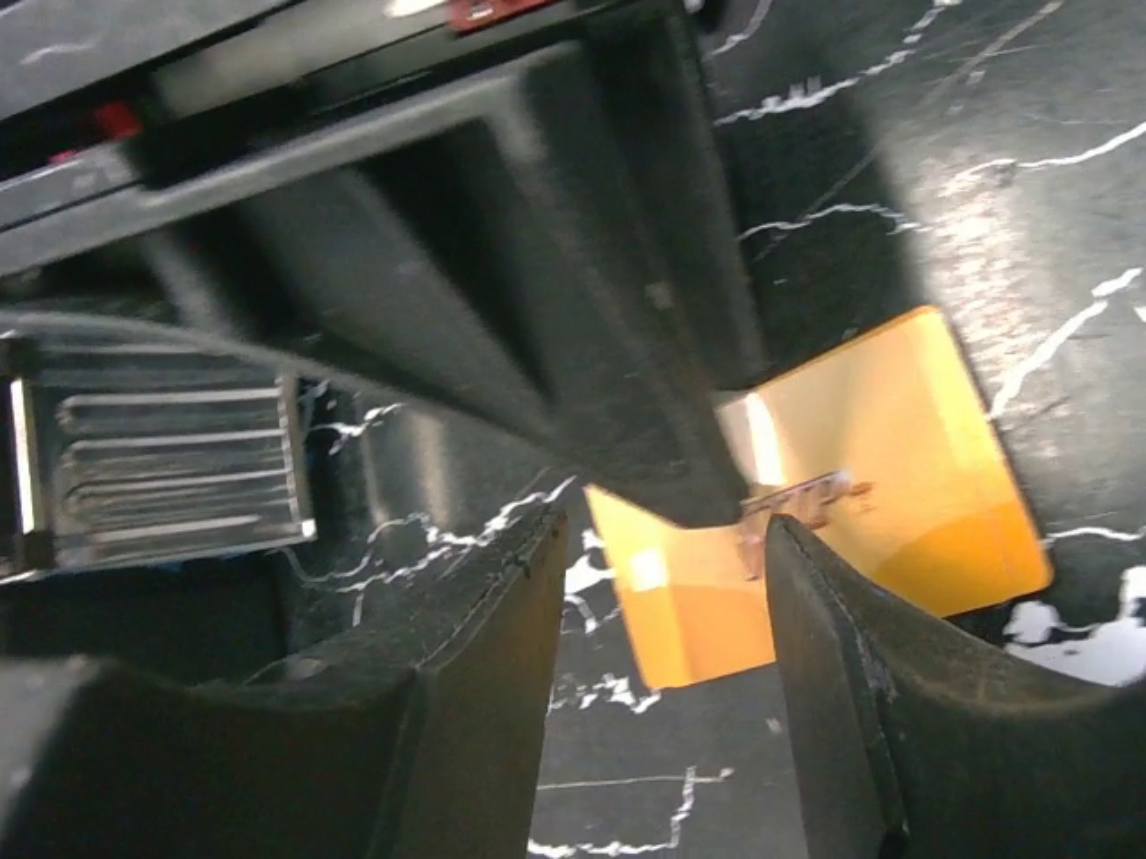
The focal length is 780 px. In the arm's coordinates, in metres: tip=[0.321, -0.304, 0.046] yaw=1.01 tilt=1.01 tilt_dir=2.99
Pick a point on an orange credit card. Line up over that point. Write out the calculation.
Orange credit card: pixel (863, 446)
Going straight down, the gripper lands at: (734, 517)
Gap right in the image ≈ 0.032 m
Gap up in the image ≈ 0.015 m
Image right, in the arm's axes = (cos(yaw), sin(yaw)) = (cos(1.01), sin(1.01)) = (0.532, 0.847)
Image up, in the arm's axes = (-sin(yaw), cos(yaw)) = (-0.847, 0.532)
Move = gap right * image right + gap up * image up = 0.032 * (0.532, 0.847) + 0.015 * (-0.847, 0.532) = (0.004, 0.035) m
Goal = tip + move = (0.321, -0.304) + (0.004, 0.035) = (0.325, -0.269) m
Distance to move = sqrt(0.004^2 + 0.035^2) = 0.035 m
Already lined up (within 0.02 m)? 0.035 >= 0.02, so no
